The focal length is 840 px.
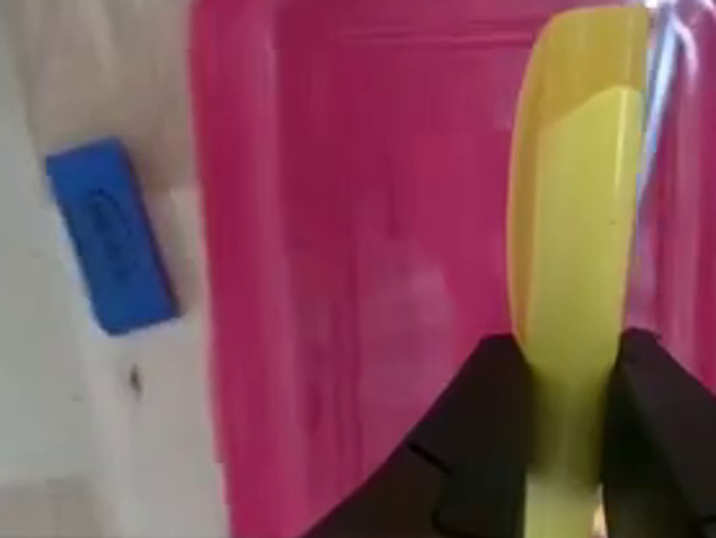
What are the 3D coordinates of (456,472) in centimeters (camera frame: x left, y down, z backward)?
(-0.8, 1.6, -6.9)

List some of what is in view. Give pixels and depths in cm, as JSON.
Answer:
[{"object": "long yellow pencil-like stick", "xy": [585, 172], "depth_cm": 8.4}]

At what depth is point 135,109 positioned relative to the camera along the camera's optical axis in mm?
222

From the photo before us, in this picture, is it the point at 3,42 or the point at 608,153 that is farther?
the point at 3,42

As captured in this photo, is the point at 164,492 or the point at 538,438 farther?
the point at 164,492

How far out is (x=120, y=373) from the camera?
239 millimetres

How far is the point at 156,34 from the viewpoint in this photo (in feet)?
0.713

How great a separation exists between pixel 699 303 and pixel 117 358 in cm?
15.8

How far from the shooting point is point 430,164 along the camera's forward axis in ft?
0.712

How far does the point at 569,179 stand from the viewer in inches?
3.33

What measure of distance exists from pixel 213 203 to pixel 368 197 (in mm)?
40

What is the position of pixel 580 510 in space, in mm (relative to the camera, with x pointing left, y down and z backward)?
(-22, 24, -82)

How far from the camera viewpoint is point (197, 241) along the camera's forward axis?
22.8 cm

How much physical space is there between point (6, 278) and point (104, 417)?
4.6cm

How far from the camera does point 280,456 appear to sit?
23.6 centimetres

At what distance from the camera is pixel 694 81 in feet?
0.681

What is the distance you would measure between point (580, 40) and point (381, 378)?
0.157m
